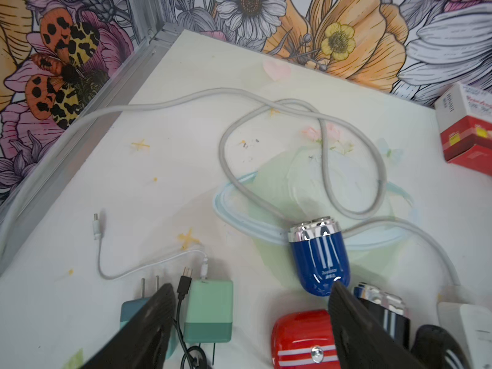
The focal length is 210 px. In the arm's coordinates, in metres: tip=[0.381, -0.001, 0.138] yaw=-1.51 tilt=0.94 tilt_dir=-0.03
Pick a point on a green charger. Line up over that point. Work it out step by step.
Green charger: pixel (209, 309)
Where the gripper would land: (240, 292)
Offset right in the picture ~ -0.028 m
Offset up in the picture ~ -0.012 m
Picture right, in the arm's axes = (cos(yaw), sin(yaw)) = (cos(-1.51), sin(-1.51)) = (0.061, -0.998)
Picture up, in the arm's axes = (-sin(yaw), cos(yaw)) = (0.998, 0.061)
Move = offset right * picture right + offset up * picture up = -0.028 * (0.061, -0.998) + (-0.012) * (0.998, 0.061) = (-0.014, 0.027) m
New position = tip + move = (0.381, -0.001) + (-0.014, 0.027) = (0.367, 0.026) m
Distance to move = sqrt((-0.014)**2 + 0.027**2) = 0.030 m
Already lined up (within 0.02 m)? 0.030 >= 0.02, so no
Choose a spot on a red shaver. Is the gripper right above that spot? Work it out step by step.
Red shaver: pixel (304, 339)
Where the gripper would land: (240, 292)
Offset right in the picture ~ 0.055 m
Offset up in the picture ~ -0.034 m
Picture right, in the arm's axes = (cos(yaw), sin(yaw)) = (cos(-1.51), sin(-1.51)) = (0.061, -0.998)
Picture up, in the arm's axes = (-sin(yaw), cos(yaw)) = (0.998, 0.061)
Move = offset right * picture right + offset up * picture up = 0.055 * (0.061, -0.998) + (-0.034) * (0.998, 0.061) = (-0.031, -0.057) m
New position = tip + move = (0.381, -0.001) + (-0.031, -0.057) = (0.350, -0.058) m
Distance to move = sqrt((-0.031)**2 + (-0.057)**2) = 0.065 m
Lined up (within 0.02 m)? 0.065 >= 0.02, so no
